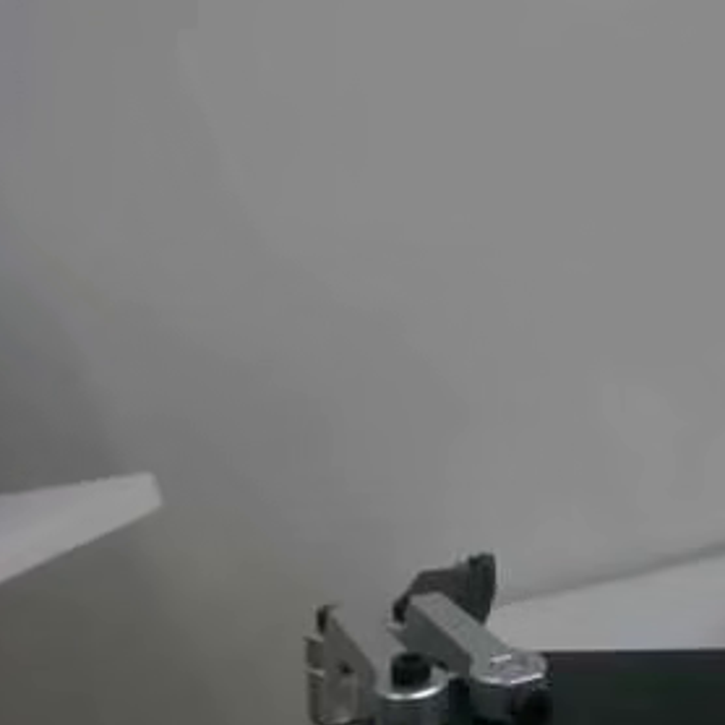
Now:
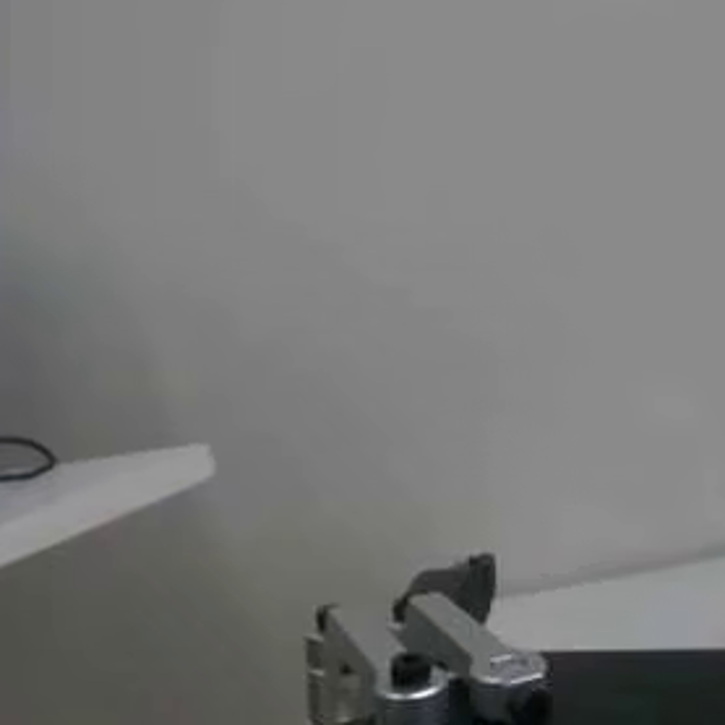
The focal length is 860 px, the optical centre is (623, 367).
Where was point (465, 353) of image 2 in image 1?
[416, 367]
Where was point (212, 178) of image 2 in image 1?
[147, 192]
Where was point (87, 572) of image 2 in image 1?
[18, 605]
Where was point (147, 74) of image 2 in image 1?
[74, 84]
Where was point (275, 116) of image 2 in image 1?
[212, 127]
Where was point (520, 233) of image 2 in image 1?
[470, 245]
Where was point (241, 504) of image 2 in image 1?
[184, 528]
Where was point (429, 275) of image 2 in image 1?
[377, 288]
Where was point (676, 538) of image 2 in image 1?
[633, 546]
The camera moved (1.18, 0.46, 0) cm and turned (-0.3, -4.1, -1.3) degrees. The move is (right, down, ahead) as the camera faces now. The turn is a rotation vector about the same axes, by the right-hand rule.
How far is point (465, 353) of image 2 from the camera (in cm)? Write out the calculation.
Same point in image 1: (416, 367)
Lens distortion: small
Corrected for the turn = (416, 367) rotated by (0.3, 4.1, 1.3) degrees = (480, 359)
Shift in x = 480 - 465 = 15 px
Pixels from centre = 480 - 623 = -143 px
Depth = (focal length * move right - pixels from centre * move ahead) / shift = (860 * 1.18 - (-143) * 0) / 15 = (1014.8 - 0) / 15 = 1014.8 / 15 = 67.7 cm
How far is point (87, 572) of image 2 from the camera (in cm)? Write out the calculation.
Same point in image 1: (18, 605)
Lens distortion: too large to triangulate
Depth: about 77.0 cm
